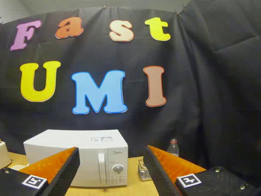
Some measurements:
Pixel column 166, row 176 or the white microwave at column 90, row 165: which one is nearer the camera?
pixel column 166, row 176
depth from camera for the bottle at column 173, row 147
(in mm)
532 mm
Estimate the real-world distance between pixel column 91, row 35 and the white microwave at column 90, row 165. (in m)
0.918 m
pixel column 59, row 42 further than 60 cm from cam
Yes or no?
yes
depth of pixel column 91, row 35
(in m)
0.861 m
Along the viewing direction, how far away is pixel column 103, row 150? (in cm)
41.8 cm
